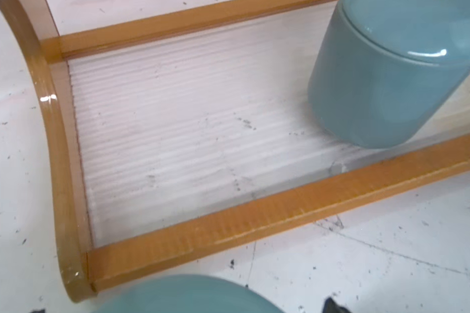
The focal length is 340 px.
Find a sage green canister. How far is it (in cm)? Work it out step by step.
Pixel: (414, 25)
Opposite edges: (336, 4), (447, 98)
Span in the image = √((447 - 336)² + (98 - 4)²) = 145 px
Physical span ≈ 7.4 cm
Distance from the camera = focal length · physical span / span in the image = 340 · 7.4 / 145 = 17.4 cm
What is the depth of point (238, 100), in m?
0.259
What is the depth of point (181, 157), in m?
0.233
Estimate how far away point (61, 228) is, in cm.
16.9
